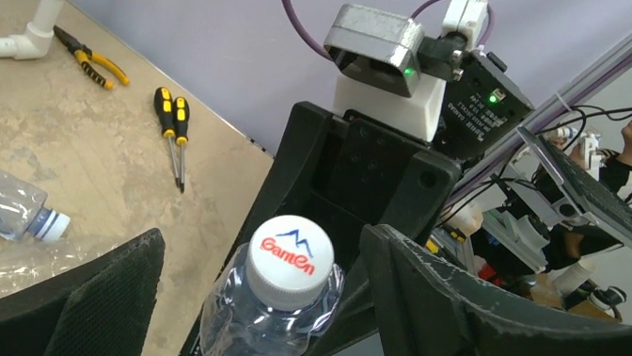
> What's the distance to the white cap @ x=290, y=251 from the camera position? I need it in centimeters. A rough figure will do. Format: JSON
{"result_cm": 15}
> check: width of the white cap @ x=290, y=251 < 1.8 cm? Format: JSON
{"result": false}
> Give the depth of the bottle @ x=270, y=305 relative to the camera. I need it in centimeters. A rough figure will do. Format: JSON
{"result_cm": 15}
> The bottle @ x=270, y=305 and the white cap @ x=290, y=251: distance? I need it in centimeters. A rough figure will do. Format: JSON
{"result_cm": 2}
